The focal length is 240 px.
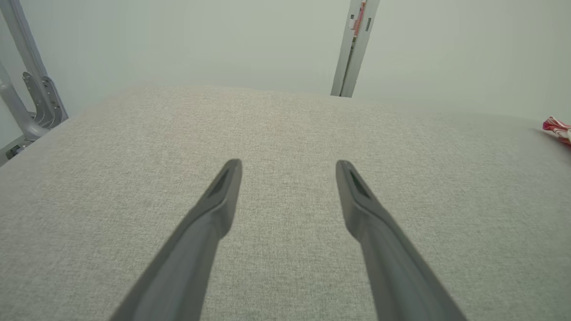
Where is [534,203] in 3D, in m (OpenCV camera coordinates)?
(0.298, 0.052, 0.269)

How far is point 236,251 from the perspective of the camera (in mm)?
194

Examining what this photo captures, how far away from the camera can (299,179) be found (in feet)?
0.849

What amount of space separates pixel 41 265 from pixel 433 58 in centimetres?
96.1

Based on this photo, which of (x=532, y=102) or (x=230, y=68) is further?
(x=532, y=102)

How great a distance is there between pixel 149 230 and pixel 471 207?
0.327 metres

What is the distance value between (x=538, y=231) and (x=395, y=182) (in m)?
0.154

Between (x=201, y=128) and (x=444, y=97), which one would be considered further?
(x=444, y=97)

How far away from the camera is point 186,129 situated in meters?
0.316

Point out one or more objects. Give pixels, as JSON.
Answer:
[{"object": "garment", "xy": [567, 133]}]

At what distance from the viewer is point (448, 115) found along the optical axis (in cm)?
46.0

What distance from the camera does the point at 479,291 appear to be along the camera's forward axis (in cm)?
19.1

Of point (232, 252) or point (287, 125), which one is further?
point (287, 125)

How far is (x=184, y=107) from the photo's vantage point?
14.64 inches

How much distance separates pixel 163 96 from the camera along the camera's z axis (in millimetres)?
406

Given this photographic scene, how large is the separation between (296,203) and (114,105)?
353 mm

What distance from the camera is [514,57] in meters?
0.724

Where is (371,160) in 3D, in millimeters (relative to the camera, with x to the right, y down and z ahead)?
(109, 0, 297)
